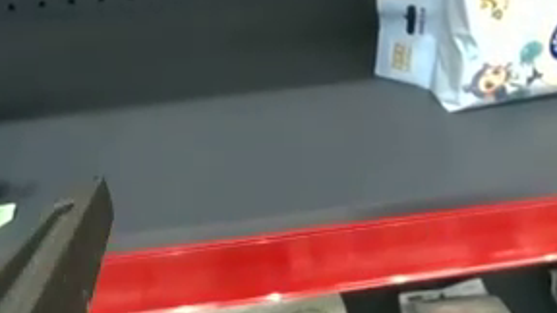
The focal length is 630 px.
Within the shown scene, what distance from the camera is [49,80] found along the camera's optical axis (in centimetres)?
48.9

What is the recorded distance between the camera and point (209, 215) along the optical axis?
351 mm

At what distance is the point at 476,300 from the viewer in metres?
0.74

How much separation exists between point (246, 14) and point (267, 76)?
107 mm

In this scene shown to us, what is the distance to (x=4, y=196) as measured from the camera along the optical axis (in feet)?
1.25

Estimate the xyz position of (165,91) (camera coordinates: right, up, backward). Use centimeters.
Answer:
(-7.8, 4.4, -46.5)

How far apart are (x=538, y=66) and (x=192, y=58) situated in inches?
9.83

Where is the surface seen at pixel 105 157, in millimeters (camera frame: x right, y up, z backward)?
(-105, -2, -403)

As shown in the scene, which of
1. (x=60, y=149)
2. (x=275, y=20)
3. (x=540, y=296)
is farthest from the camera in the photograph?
(x=540, y=296)

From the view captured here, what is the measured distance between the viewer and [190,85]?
468 millimetres

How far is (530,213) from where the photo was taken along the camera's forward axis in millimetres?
346

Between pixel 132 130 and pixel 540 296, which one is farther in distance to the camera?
pixel 540 296

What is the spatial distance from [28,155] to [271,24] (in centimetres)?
22.7

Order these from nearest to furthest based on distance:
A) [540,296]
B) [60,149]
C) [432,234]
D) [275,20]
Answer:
1. [432,234]
2. [60,149]
3. [275,20]
4. [540,296]

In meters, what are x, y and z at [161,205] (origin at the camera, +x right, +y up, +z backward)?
(-0.064, -0.028, -0.361)

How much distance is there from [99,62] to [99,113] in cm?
7.4

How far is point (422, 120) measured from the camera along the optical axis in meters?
0.42

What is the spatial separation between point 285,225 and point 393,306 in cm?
46.1

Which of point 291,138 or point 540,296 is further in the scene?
point 540,296

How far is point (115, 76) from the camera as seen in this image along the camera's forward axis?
488 mm

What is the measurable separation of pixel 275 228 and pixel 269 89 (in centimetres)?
14.3

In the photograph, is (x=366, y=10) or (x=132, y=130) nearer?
(x=132, y=130)

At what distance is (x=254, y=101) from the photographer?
44.6cm
